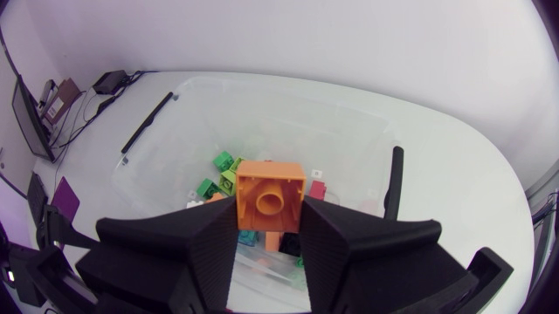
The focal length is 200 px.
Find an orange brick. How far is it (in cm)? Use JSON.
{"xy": [271, 180], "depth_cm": 9.8}
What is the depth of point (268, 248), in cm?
25.1
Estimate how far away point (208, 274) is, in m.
0.050
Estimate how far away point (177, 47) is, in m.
0.555
